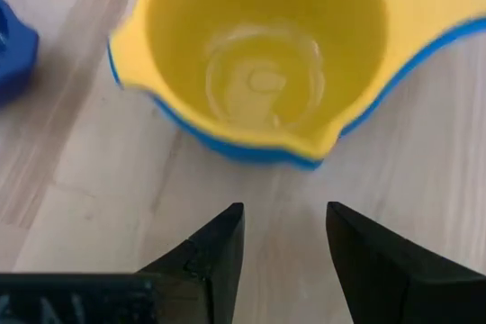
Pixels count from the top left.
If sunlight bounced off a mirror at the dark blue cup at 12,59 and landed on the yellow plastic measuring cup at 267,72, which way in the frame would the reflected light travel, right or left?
right
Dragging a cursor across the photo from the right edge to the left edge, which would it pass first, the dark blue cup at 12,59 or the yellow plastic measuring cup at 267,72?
the yellow plastic measuring cup
